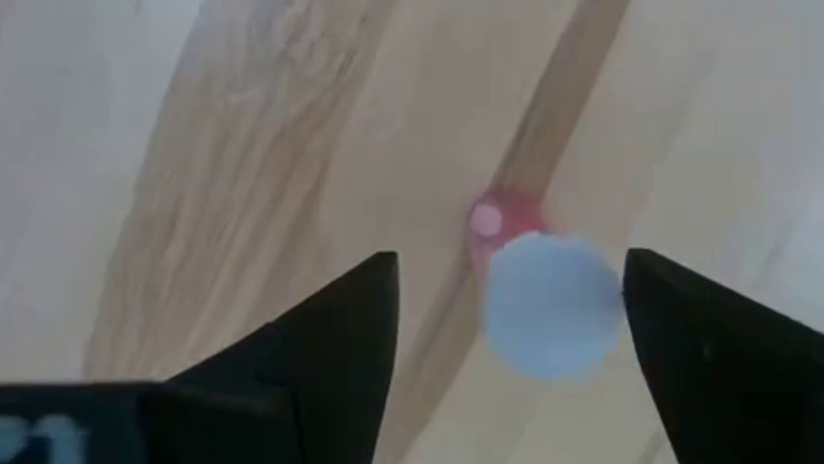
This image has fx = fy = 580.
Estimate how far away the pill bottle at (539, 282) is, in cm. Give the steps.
Physical span: about 2.5 cm
Edge pixels: (483, 293), (611, 269)
Apparent span = sqrt((611 - 483)^2 + (293 - 269)^2) = 130 px
Depth = focal length * physical span / apparent span = 580 * 2.5 / 130 = 11.2 cm
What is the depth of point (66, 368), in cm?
17.1
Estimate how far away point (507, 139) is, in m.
0.17
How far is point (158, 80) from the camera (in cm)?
15.8
